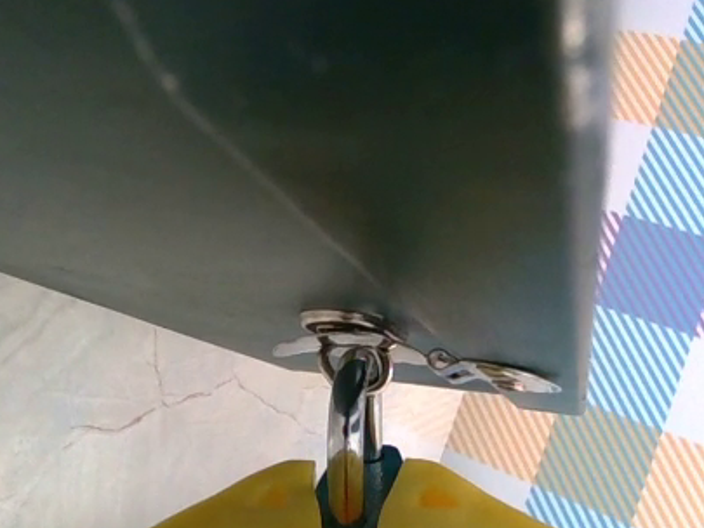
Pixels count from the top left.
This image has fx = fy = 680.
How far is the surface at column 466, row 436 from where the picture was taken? Roughly 65.2 cm.
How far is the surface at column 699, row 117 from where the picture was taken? Roughly 62.3 cm.
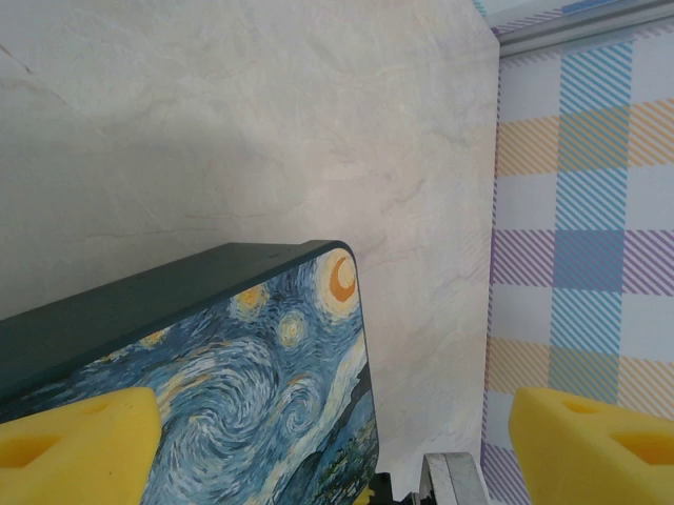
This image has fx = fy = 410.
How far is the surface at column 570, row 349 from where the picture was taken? Roughly 60.6 cm.
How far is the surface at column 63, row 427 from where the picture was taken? Roughly 7.1 cm.
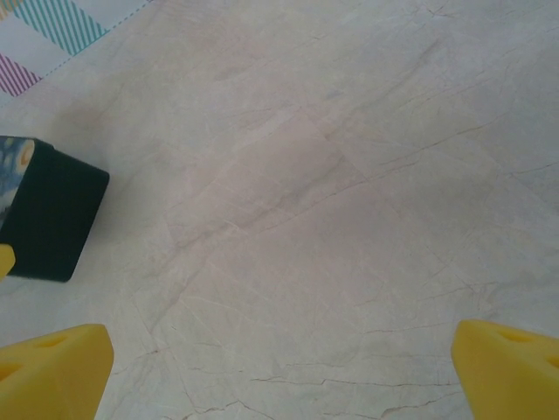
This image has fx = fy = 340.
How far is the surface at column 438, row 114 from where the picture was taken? Roughly 20.8 cm.
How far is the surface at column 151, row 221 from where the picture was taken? Roughly 31.1 cm.
